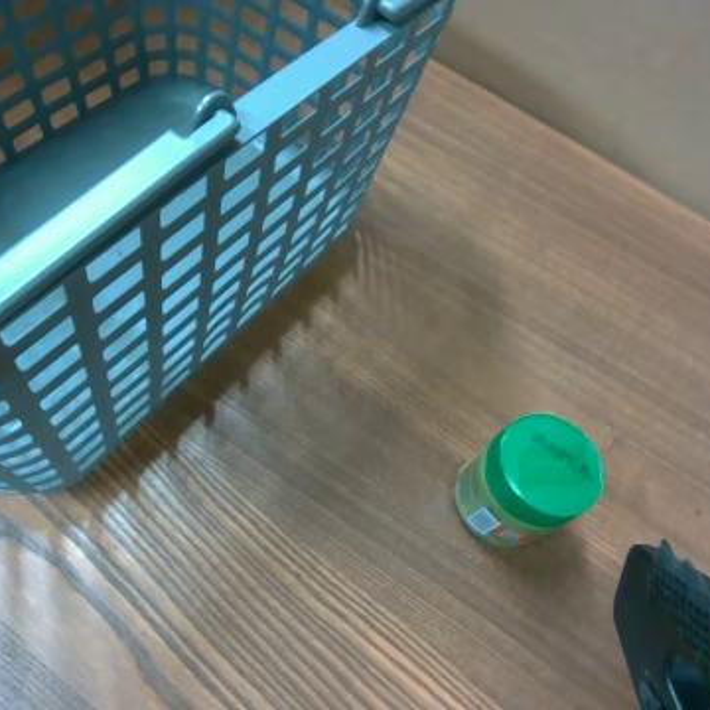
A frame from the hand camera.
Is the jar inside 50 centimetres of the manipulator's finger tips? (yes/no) Yes
